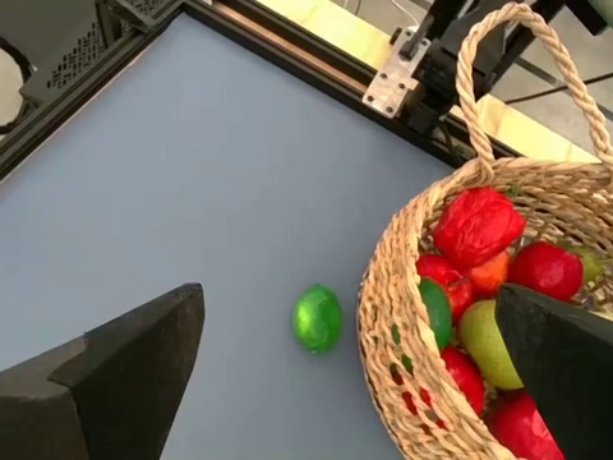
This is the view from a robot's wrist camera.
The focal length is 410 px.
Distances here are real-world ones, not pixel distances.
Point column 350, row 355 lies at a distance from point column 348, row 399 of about 4 cm.
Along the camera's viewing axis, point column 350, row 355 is 44 cm out.
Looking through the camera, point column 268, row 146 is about 53 cm away.
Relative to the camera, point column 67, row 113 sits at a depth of 47 cm.
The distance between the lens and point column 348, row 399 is 42 cm.
